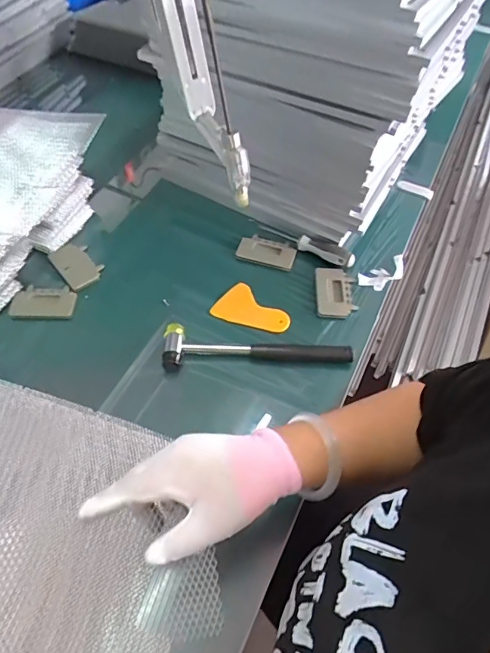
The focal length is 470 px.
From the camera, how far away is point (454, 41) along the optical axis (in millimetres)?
543

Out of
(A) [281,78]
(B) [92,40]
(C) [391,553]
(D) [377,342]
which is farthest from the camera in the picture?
(B) [92,40]

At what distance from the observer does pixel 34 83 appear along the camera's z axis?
102.6cm

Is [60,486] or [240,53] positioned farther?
[240,53]

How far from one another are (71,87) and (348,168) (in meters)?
0.829

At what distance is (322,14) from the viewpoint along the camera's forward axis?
0.466m

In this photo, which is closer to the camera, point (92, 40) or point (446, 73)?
point (446, 73)

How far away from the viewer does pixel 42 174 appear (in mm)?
648

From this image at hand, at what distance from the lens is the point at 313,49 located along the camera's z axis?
0.499 metres

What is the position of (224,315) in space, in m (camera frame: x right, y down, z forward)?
(-0.029, -0.015, 0.645)

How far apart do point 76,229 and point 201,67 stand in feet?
1.603

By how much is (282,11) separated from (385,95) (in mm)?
136

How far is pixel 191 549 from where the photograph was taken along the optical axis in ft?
1.175

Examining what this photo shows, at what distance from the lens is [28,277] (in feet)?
2.443

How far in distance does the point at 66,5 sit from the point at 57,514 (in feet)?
3.545

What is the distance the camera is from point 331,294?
0.669m

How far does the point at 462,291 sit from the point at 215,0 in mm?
707

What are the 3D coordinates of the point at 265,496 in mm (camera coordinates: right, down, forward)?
(16, 137, 374)

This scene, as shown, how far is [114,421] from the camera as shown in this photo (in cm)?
51.9

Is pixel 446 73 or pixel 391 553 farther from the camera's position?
pixel 446 73

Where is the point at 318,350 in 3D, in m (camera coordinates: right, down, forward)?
(0.094, 0.031, 0.611)

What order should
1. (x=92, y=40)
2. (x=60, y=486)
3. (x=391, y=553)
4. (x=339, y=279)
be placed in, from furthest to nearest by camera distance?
1. (x=92, y=40)
2. (x=339, y=279)
3. (x=60, y=486)
4. (x=391, y=553)

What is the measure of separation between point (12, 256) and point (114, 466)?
340 mm
